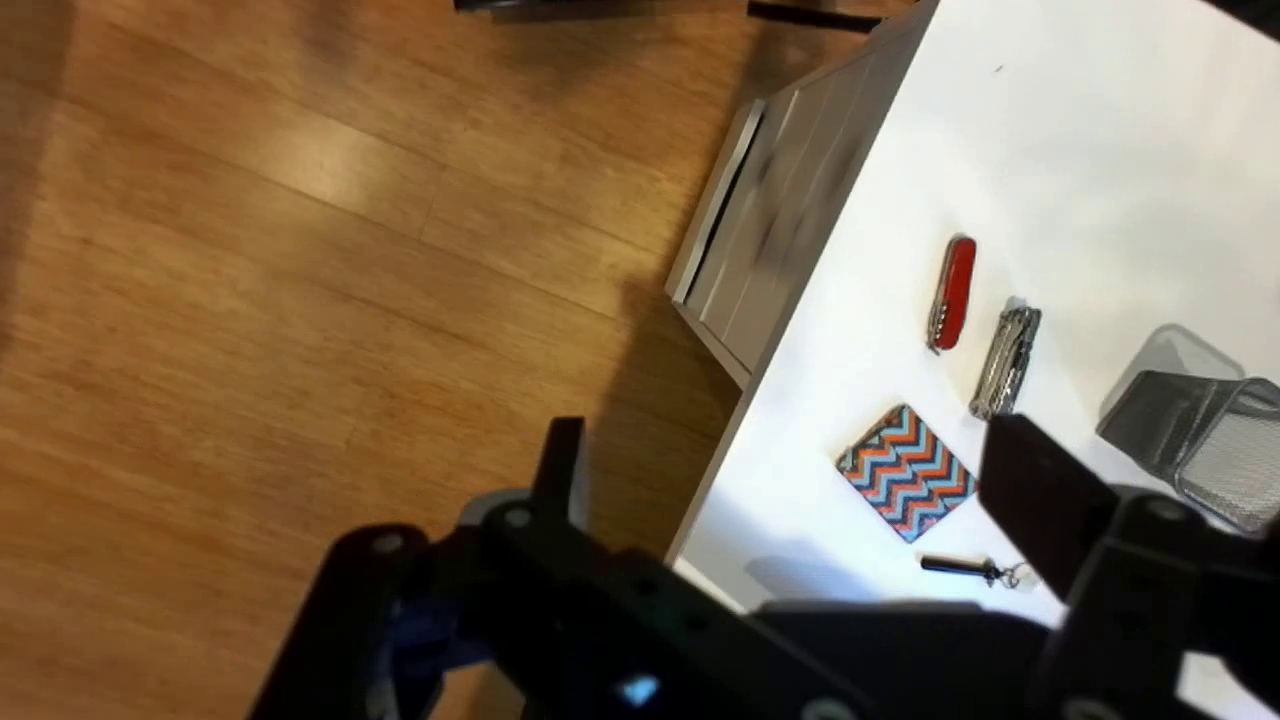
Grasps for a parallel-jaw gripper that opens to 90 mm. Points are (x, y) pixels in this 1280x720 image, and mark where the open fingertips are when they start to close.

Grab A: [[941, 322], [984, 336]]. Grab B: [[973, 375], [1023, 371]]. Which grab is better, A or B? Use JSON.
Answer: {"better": "B", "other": "misses"}

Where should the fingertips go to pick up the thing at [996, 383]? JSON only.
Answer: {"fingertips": [[978, 333], [1029, 381]]}

